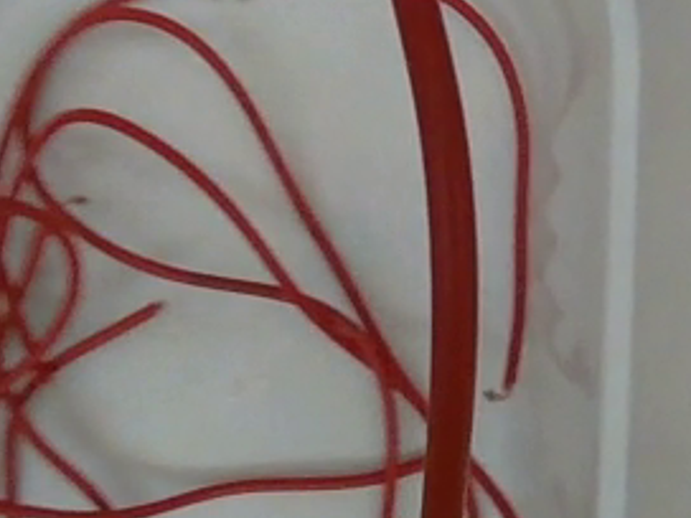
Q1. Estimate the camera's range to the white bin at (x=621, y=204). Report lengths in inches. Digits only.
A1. 7.1

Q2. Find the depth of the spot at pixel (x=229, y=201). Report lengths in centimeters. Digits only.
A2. 24.4

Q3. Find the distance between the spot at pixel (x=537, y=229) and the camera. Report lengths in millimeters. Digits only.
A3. 231

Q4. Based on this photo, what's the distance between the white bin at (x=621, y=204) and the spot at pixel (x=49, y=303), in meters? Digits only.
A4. 0.140

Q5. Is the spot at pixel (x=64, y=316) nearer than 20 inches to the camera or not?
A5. yes

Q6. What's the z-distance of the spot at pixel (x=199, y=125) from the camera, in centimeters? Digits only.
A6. 24.4

